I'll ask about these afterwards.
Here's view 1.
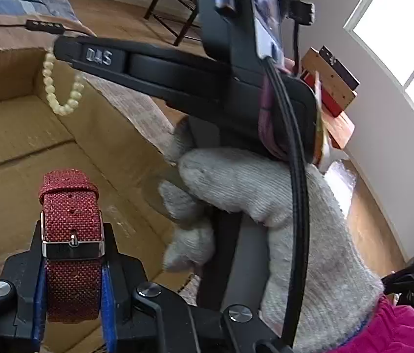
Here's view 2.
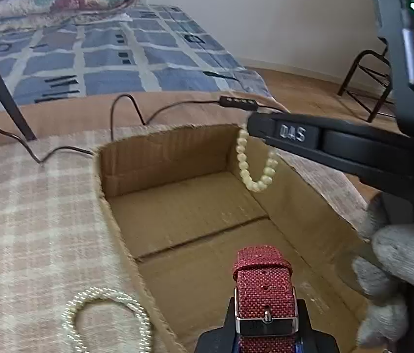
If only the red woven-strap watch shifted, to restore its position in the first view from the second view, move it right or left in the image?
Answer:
left
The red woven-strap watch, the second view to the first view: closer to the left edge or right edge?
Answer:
left edge
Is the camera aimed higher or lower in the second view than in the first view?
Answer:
higher
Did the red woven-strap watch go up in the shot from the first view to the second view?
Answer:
no
